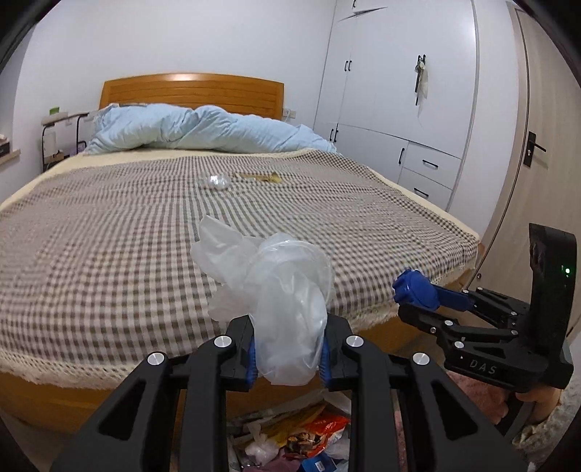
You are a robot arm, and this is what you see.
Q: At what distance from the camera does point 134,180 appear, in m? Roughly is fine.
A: 0.47
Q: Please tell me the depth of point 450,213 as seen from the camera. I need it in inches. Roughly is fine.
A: 43
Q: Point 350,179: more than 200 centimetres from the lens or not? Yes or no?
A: No
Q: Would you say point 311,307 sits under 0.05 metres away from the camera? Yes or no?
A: No
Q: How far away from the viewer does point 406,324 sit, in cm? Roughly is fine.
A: 40
